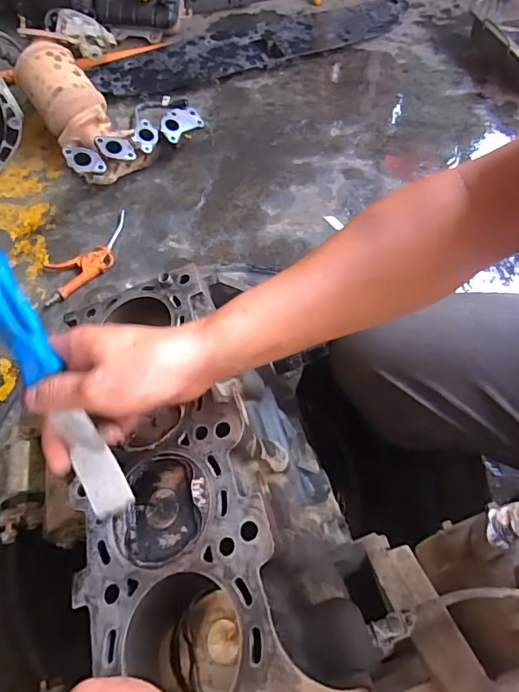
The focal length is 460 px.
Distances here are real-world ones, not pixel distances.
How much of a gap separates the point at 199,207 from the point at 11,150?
1.474ft

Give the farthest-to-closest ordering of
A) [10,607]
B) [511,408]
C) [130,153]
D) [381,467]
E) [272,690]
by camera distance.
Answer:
[130,153] → [381,467] → [10,607] → [511,408] → [272,690]

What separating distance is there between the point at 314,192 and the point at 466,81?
574mm

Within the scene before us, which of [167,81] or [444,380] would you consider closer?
[444,380]

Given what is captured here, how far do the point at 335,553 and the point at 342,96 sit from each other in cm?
104.1

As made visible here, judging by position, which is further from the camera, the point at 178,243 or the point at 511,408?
the point at 178,243

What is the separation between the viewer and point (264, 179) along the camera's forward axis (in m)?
0.95

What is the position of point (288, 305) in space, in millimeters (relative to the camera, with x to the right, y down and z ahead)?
(21, -34, 324)

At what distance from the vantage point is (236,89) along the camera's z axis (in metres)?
1.09

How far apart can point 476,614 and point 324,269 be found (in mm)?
307

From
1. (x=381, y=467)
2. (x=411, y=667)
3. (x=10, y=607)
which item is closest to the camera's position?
(x=411, y=667)

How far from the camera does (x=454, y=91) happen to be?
106.6 centimetres

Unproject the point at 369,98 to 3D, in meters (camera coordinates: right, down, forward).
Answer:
(0.283, -0.645, 1.069)

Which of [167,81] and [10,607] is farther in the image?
[167,81]

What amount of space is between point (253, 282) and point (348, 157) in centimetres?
48.9

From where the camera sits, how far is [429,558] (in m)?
0.46

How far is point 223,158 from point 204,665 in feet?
2.94

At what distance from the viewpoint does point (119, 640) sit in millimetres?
328

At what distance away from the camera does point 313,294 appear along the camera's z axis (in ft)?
1.07

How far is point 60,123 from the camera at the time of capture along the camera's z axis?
0.92 m

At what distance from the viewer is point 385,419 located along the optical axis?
0.52 m

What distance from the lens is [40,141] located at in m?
1.04

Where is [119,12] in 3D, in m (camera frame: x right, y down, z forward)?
(-0.395, -0.949, 1.127)
